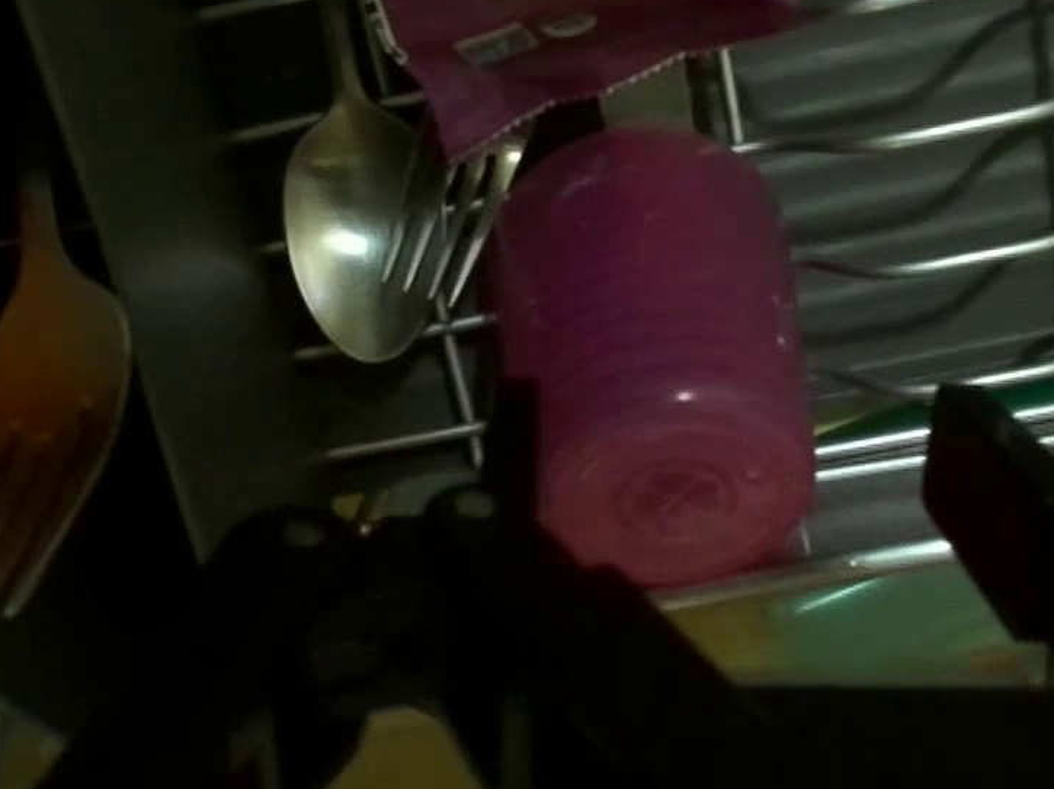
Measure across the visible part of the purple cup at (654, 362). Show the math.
Actual size: about 10.1 cm
Edge pixels: (616, 128), (690, 584)
Apparent size = sqrt((690 - 616)^2 + (584 - 128)^2) = 462 px
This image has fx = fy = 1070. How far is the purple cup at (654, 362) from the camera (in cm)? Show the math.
Distance = focal length * actual size / apparent size = 1070 * 10.1 / 462 = 23.4 cm
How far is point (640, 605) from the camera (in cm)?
9.7
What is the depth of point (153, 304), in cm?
19.4
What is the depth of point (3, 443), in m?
0.170
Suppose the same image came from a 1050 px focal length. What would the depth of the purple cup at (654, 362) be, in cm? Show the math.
Distance = focal length * actual size / apparent size = 1050 * 10.1 / 462 = 23.0 cm
